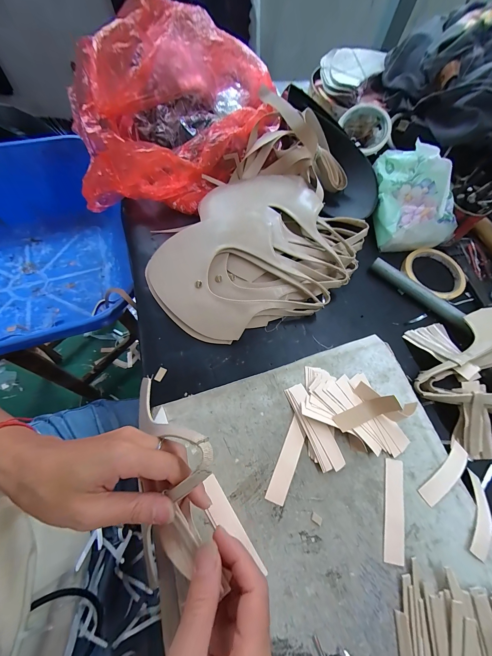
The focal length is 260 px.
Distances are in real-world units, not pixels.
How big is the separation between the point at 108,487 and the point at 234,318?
209 mm

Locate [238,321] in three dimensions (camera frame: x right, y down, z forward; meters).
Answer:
(-0.010, -0.008, 0.329)

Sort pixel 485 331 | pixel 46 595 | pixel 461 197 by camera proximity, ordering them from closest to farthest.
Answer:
pixel 46 595 → pixel 485 331 → pixel 461 197

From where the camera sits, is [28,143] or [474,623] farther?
[28,143]

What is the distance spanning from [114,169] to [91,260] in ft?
1.216

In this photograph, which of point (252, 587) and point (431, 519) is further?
point (431, 519)

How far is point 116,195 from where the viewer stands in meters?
0.392

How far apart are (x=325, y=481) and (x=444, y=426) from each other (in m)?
0.177

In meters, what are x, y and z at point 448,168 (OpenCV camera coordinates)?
(0.269, -0.213, 0.343)

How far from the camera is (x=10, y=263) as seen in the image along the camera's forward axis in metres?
0.662

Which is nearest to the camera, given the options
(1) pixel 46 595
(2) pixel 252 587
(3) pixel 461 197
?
(2) pixel 252 587

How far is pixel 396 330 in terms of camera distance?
0.372 metres

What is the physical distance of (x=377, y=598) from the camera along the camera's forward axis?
8.99 inches

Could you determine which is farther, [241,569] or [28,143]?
[28,143]

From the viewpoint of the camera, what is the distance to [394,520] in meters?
0.253

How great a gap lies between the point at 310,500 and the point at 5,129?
5.215ft

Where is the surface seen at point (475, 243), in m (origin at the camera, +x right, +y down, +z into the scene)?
(0.380, -0.139, 0.427)

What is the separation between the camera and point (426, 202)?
369 mm

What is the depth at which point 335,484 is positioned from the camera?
0.857ft

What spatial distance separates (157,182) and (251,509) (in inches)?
17.70

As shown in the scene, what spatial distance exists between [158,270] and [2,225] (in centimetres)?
62.3

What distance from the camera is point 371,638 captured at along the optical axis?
21.7 centimetres

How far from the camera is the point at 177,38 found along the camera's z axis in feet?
1.324
